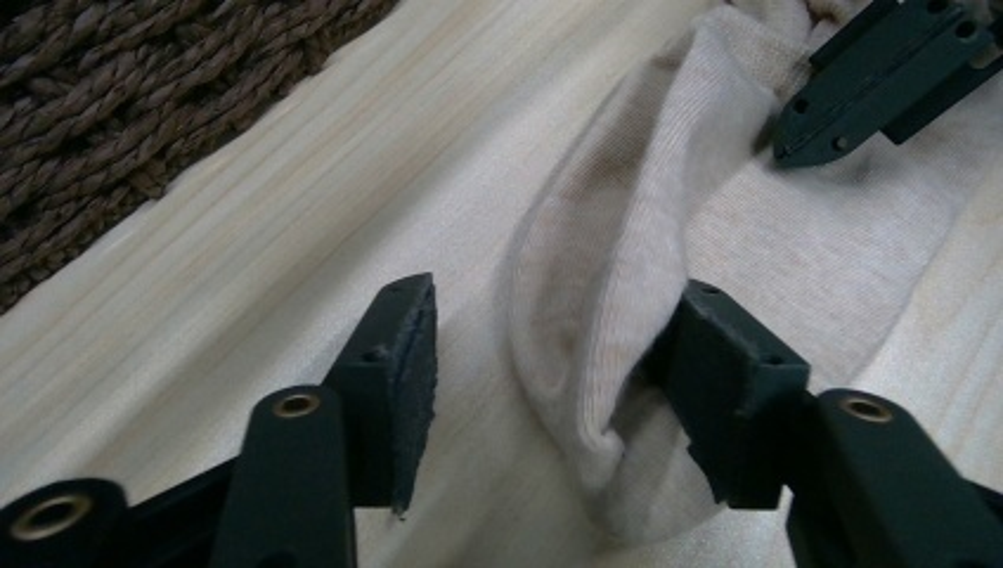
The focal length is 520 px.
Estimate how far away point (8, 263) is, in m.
0.101
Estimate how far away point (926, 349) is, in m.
0.119
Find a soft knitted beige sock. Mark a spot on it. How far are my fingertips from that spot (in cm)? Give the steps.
Where the fingertips would meet: pixel (545, 318), depth: about 11.4 cm
Soft knitted beige sock: pixel (670, 207), depth: about 8.8 cm
Forward = object depth - fingertip depth = 8.8 - 11.4 = -2.6 cm
Right of the fingertips: about 1.9 cm
Down from the fingertips: about -2.1 cm
Straight-line distance = sqrt(forward^2 + right^2 + down^2) = sqrt((-2.6)^2 + 1.9^2 + (-2.1)^2) = 3.8 cm
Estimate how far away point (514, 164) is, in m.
0.133
